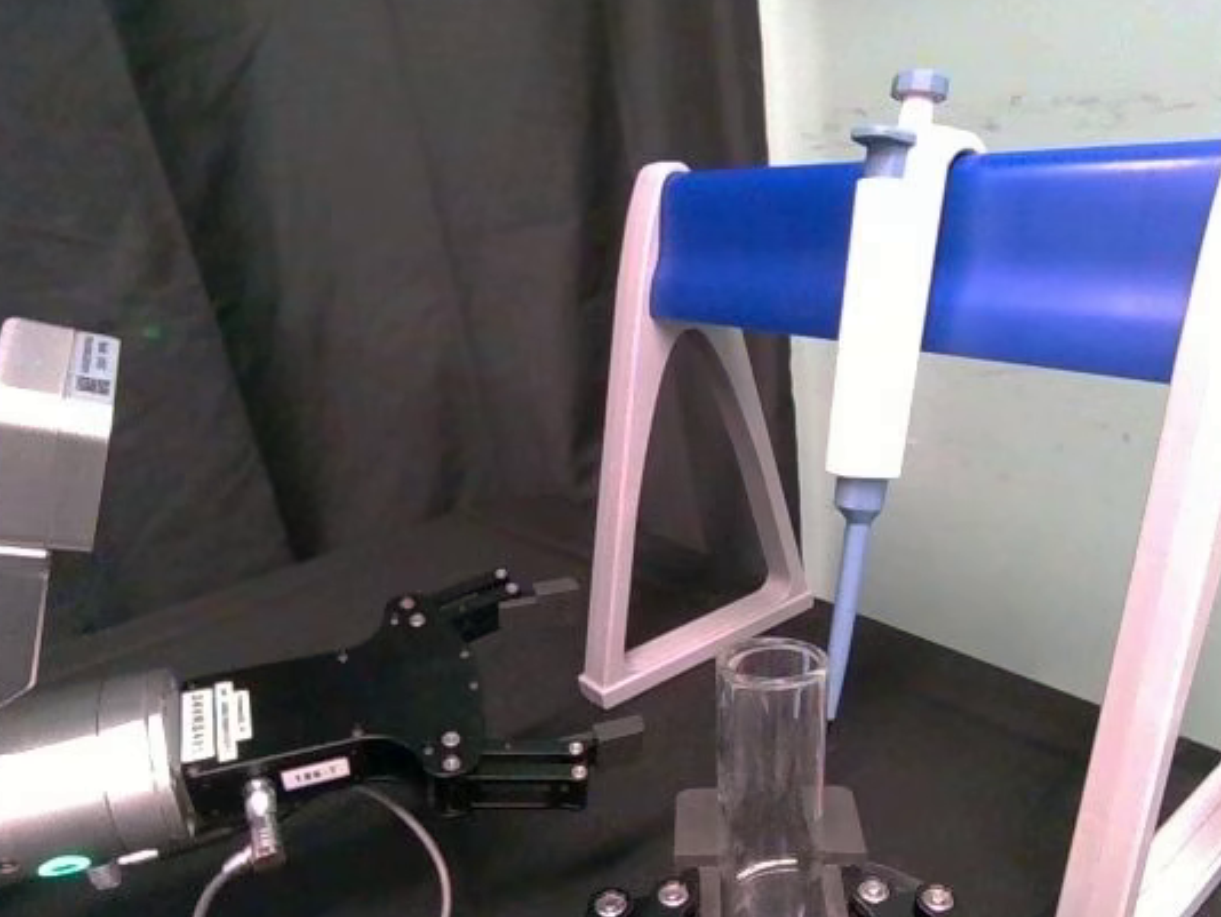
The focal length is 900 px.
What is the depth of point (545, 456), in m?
0.817
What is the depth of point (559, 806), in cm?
32.5
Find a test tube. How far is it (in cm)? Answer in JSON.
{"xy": [785, 769], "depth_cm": 14.2}
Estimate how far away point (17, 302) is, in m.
0.540
